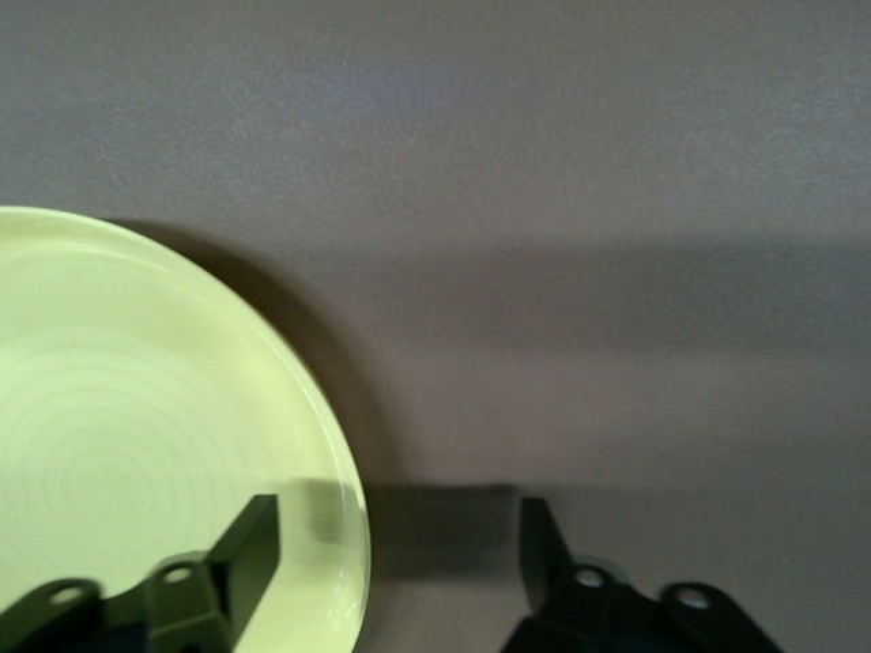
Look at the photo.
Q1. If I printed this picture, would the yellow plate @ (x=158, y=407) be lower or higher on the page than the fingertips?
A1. higher

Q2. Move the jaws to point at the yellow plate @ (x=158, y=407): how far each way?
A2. 75 mm to the left, 36 mm up

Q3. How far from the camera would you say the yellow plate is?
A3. 160 mm

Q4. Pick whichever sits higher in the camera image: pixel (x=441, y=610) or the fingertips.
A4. the fingertips

